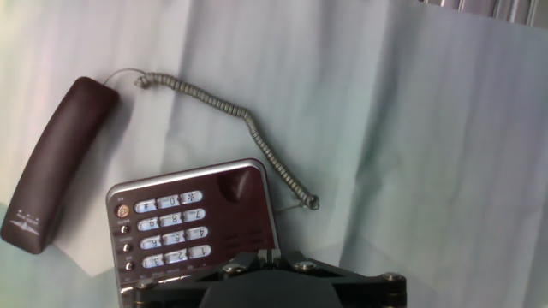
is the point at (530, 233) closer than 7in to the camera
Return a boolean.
false

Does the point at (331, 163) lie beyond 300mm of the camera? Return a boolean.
true

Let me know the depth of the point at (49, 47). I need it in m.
0.411m

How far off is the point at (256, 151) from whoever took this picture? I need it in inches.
16.5in

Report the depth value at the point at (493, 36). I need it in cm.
42.2cm

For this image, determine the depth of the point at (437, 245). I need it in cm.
42.8cm

